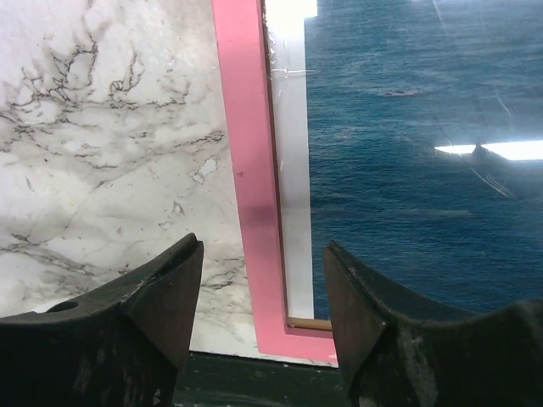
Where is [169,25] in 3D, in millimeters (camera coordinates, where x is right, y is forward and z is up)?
(-52, 164, 90)

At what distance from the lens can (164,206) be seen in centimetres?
21.2

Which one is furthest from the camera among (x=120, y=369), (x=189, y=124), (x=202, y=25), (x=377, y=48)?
(x=189, y=124)

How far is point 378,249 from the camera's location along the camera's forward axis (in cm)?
17.9

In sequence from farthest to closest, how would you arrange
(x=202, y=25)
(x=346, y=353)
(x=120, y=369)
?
(x=202, y=25), (x=346, y=353), (x=120, y=369)

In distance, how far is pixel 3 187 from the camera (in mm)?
235

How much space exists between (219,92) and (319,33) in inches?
2.34

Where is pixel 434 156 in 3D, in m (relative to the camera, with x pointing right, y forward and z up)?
(0.074, 0.152, 0.023)

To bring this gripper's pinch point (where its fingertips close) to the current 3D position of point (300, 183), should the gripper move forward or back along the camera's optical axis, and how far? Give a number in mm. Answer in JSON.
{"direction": "forward", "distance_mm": 23}

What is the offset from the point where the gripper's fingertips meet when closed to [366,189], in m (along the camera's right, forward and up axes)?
(0.052, 0.017, 0.028)

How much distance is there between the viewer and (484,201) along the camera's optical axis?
15.6 cm

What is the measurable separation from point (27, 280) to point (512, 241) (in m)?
0.34

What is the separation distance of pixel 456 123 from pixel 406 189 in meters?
0.04

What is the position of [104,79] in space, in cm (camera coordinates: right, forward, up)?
(-9.4, 18.4, 7.1)

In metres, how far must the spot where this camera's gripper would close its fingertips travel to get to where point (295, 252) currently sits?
0.04

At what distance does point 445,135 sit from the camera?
0.15m

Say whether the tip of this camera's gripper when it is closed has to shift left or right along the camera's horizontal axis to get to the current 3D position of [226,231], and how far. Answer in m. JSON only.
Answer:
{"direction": "left", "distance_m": 0.024}

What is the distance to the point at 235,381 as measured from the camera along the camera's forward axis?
27.1cm

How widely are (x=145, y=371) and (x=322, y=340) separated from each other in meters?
0.14

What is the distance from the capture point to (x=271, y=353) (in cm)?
21.9

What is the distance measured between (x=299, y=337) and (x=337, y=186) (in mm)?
101

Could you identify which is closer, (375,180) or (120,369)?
(120,369)

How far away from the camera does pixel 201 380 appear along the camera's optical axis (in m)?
0.28

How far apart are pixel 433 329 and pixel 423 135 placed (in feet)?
0.41

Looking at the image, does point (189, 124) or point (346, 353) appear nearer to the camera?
point (346, 353)

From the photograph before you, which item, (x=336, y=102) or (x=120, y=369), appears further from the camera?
(x=336, y=102)

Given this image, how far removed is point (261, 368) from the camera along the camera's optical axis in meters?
0.26
